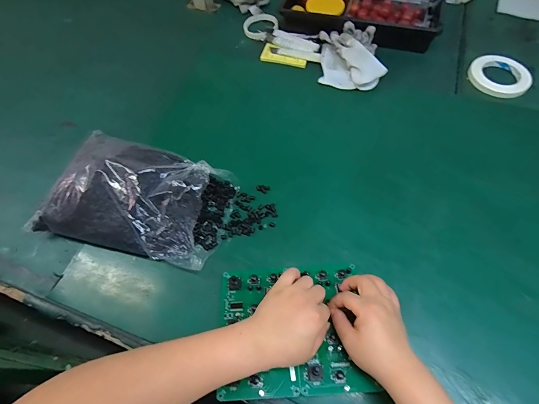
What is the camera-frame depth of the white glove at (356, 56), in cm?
67.5
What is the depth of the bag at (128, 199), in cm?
49.9
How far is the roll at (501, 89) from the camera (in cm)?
64.8
